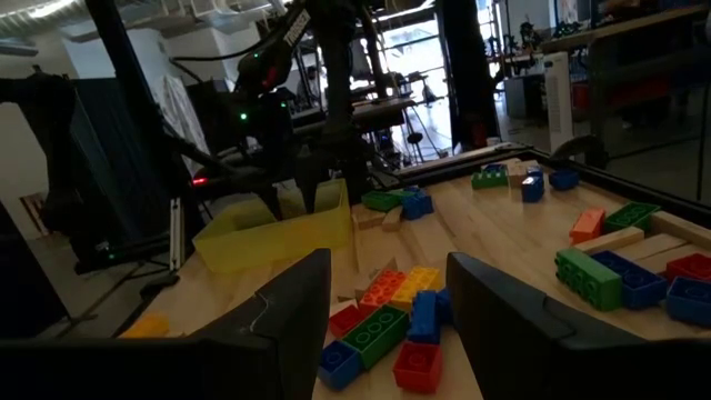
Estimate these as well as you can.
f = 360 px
Q1. Could you estimate how far the spot at (x=553, y=161) is from the camera? Give it in m. Tell me briefly.
A1. In this image, the depth of the spot at (x=553, y=161) is roughly 0.668 meters.

Q2. How far back from the lens is the spot at (x=463, y=339)? Give it in m. Tell me briefly.
A2. The range from the camera to the spot at (x=463, y=339) is 0.094 meters.

Q3. Need depth of the spot at (x=692, y=212) from the camera. Give it in m. Tell me briefly.
A3. The spot at (x=692, y=212) appears at a camera distance of 0.405 meters.

Q4. Let me know the depth of the spot at (x=498, y=261). Give it in m. Tell me briefly.
A4. The distance between the lens and the spot at (x=498, y=261) is 0.436 meters.

Q5. How distant is the spot at (x=463, y=339) from the spot at (x=553, y=161)? Give it in m. Tell me briefly.
A5. The spot at (x=553, y=161) and the spot at (x=463, y=339) sit about 0.674 meters from each other.

